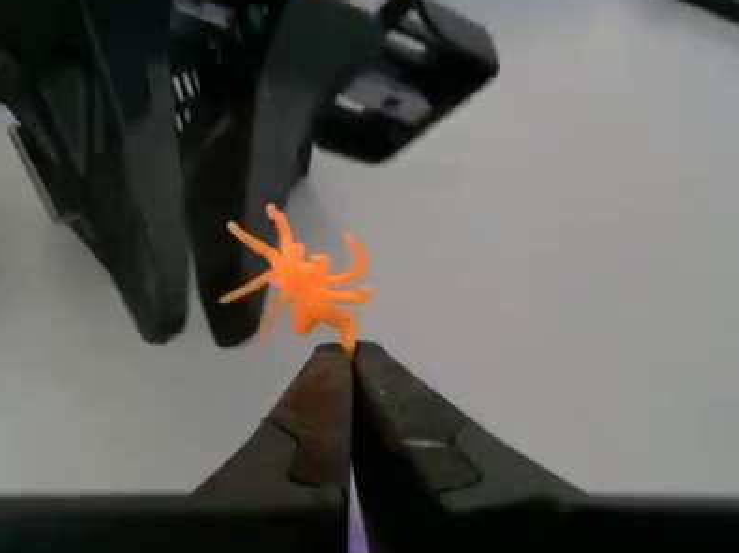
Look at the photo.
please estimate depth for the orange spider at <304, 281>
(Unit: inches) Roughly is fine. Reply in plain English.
The orange spider at <304, 281> is at a depth of 5 inches.

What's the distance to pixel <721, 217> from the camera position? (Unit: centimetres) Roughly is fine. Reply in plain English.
Pixel <721, 217> has a depth from the camera of 33 centimetres.

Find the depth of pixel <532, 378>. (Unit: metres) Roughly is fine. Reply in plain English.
Measured from the camera, pixel <532, 378> is 0.27 metres away.

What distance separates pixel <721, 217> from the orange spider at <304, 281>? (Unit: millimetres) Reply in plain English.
The distance separating pixel <721, 217> and the orange spider at <304, 281> is roughly 280 millimetres.

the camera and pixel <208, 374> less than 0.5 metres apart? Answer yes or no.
yes

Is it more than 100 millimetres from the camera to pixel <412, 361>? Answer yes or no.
yes

